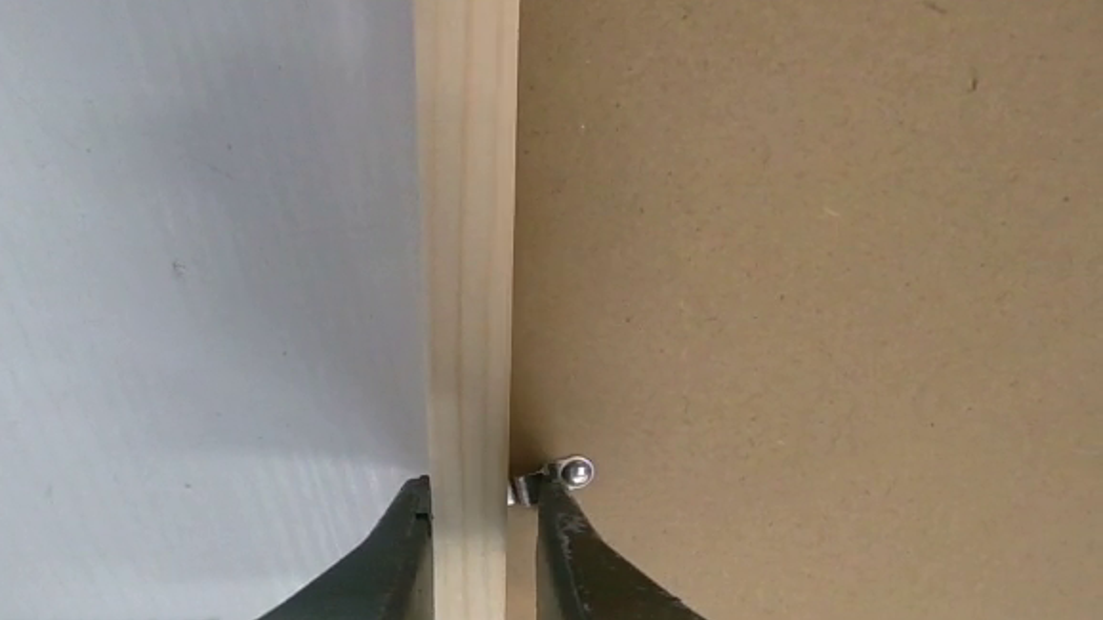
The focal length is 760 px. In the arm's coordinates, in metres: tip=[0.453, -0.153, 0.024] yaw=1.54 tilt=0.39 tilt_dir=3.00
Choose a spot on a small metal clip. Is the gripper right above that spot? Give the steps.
Small metal clip: at (575, 470)
Spot straight below the gripper: (484, 503)
Gap right in the image ≈ 0.018 m
Gap up in the image ≈ 0.008 m
Image right, in the arm's axes = (cos(yaw), sin(yaw)) = (cos(1.54), sin(1.54)) = (0.031, 1.000)
Image up, in the arm's axes = (-sin(yaw), cos(yaw)) = (-1.000, 0.031)
Move = gap right * image right + gap up * image up = 0.018 * (0.031, 1.000) + 0.008 * (-1.000, 0.031) = (-0.007, 0.018) m
Goal = tip + move = (0.453, -0.153) + (-0.007, 0.018) = (0.446, -0.135) m
Distance to move = sqrt((-0.007)^2 + 0.018^2) = 0.019 m
Lined up (within 0.02 m)? 0.019 < 0.02, so yes
